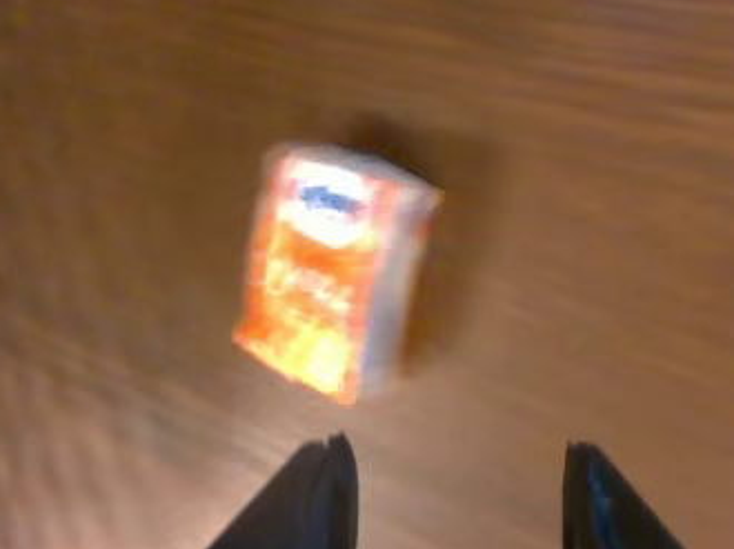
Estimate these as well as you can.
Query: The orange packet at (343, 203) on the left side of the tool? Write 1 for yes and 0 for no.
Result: 1
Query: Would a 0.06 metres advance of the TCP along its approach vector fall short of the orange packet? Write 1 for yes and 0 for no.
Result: 1
